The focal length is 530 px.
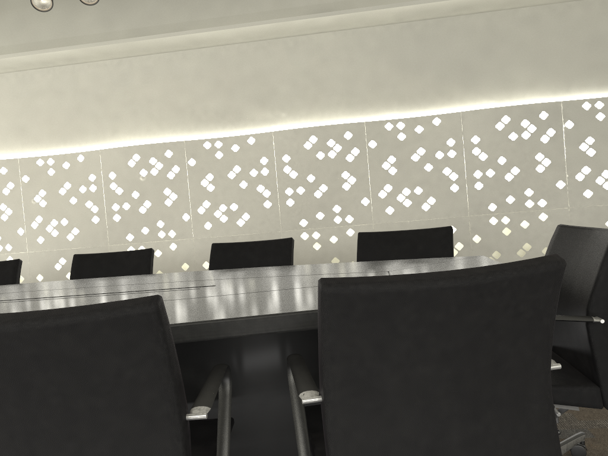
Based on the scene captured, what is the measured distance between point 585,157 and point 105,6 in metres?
3.27

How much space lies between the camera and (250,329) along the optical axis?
1092 mm

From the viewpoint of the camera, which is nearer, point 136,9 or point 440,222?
point 440,222

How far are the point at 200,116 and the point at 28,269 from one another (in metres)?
1.60

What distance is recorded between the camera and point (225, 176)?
3.47m

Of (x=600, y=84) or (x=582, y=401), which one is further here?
(x=600, y=84)

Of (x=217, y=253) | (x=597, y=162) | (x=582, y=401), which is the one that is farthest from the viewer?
(x=597, y=162)

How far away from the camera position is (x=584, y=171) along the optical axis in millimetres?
3268

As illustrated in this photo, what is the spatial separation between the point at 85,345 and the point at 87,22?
11.3 ft

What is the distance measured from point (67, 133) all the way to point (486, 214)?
286 cm

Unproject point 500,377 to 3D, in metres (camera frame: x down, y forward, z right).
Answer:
(0.25, 0.90, 0.33)

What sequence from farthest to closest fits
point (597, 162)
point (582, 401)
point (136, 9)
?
point (136, 9) > point (597, 162) > point (582, 401)

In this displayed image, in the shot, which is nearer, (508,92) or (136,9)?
(508,92)

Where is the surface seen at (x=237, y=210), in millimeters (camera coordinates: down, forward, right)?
(-115, 3452, -438)

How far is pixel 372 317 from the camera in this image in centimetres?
83

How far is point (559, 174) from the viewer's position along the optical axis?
3221 mm

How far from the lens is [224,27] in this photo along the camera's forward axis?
321 centimetres

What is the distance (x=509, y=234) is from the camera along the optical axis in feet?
10.8

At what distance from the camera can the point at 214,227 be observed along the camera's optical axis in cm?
347

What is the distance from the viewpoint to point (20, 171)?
3.63m

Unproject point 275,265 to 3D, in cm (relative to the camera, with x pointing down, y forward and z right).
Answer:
(17, 240, -13)

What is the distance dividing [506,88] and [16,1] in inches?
133

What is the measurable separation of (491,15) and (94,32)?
263cm
